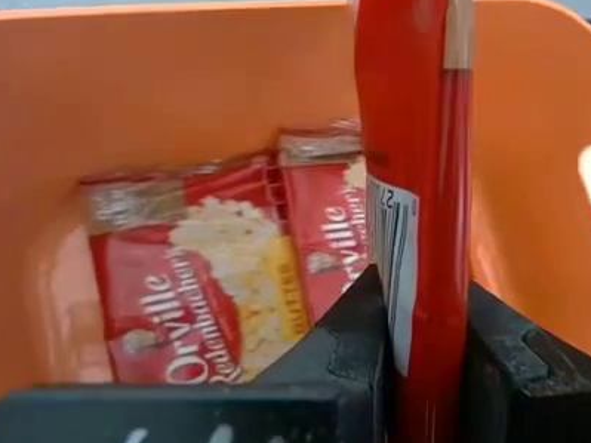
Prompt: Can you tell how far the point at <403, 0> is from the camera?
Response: About 67 mm.

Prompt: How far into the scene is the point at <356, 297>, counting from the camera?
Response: About 86 mm.

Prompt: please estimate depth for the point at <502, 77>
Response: About 225 mm.

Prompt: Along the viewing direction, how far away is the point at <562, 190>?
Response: About 232 mm.

